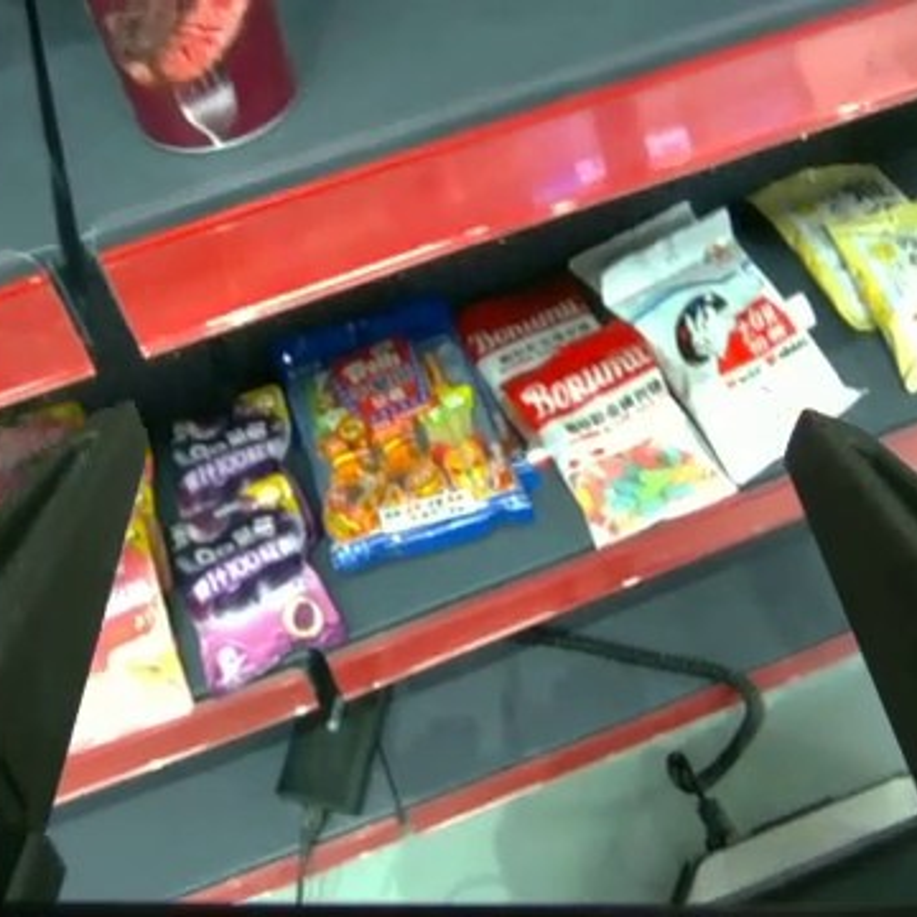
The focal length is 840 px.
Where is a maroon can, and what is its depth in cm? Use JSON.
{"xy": [197, 49], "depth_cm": 28.5}
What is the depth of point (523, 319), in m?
0.77
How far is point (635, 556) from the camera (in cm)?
67.4
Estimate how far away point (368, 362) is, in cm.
73.0
